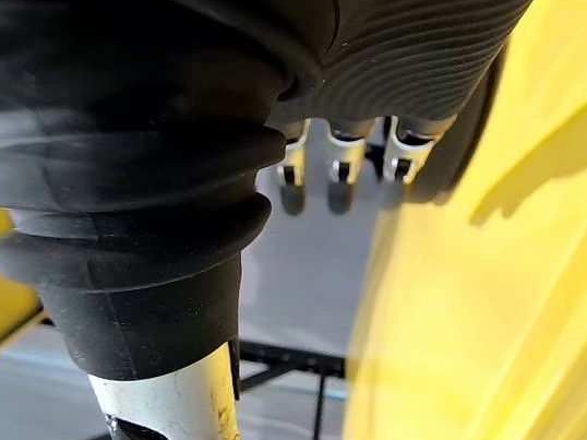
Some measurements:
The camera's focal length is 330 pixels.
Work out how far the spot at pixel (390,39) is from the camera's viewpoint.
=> Estimated at 7.2 centimeters.
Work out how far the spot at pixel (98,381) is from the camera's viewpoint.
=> Estimated at 8.1 centimeters.
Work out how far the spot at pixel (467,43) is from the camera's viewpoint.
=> Estimated at 7.6 centimeters.
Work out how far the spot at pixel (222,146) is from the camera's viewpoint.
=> Estimated at 5.8 centimeters.
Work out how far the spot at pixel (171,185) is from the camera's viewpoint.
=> Estimated at 5.4 centimeters.
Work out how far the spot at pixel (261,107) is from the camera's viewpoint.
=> Estimated at 6.6 centimeters.
